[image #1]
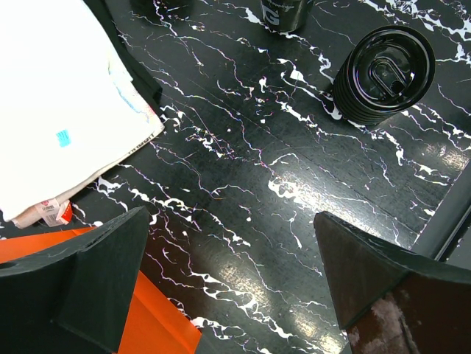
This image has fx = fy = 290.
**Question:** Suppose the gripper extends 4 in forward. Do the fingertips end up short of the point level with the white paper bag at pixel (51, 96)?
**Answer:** yep

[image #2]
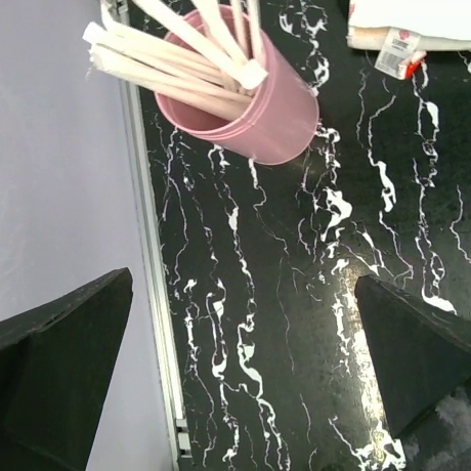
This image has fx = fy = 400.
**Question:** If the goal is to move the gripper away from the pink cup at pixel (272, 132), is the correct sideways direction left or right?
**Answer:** left

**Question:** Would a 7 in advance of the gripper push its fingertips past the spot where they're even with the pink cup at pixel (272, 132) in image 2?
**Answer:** nope

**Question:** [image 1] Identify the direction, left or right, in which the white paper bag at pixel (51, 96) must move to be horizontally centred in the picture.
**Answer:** right

